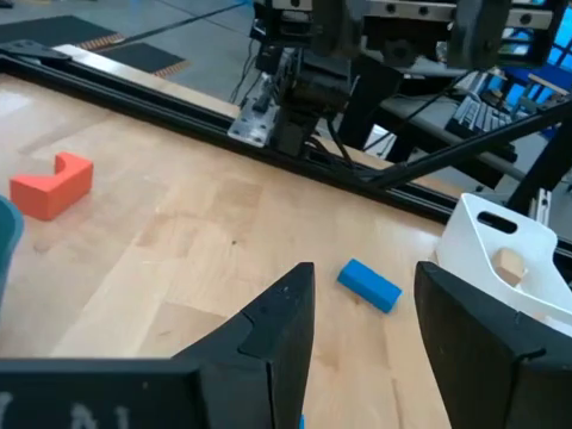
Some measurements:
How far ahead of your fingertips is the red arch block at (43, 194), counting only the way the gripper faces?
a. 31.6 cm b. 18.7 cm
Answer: b. 18.7 cm
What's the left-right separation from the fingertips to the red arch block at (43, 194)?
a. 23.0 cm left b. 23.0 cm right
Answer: a. 23.0 cm left
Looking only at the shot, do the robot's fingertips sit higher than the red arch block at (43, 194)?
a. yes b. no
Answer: b. no
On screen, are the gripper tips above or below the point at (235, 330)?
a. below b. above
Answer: b. above
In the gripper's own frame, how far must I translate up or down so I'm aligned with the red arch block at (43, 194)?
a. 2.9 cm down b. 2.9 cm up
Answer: a. 2.9 cm down
